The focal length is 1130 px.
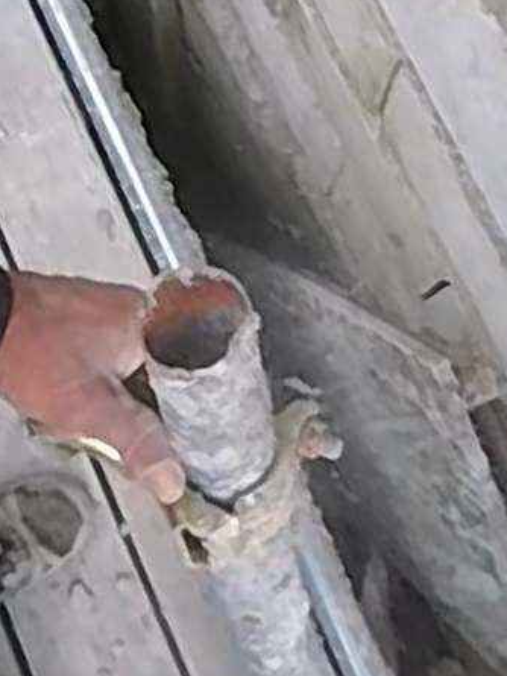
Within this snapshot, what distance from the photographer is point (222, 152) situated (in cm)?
204.4

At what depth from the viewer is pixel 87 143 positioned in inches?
54.73

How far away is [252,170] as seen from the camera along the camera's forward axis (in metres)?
1.956

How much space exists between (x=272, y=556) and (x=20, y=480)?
0.823 metres

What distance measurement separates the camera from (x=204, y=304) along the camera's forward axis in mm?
492

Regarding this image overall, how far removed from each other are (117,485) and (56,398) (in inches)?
34.54

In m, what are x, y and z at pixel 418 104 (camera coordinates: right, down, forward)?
(0.155, -0.219, 1.053)

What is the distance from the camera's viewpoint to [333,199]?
1615mm

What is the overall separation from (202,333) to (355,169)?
3.342 feet

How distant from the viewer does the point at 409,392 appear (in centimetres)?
126.8

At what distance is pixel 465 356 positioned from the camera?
3.942ft

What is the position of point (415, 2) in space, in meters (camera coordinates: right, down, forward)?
(0.137, -0.282, 0.937)

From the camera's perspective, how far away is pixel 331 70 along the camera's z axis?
4.414 feet

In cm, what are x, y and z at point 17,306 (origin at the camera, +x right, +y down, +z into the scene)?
(-10.2, -1.4, 49.1)

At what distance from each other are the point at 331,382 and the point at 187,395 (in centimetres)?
120.3

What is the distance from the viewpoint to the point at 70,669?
52.02 inches
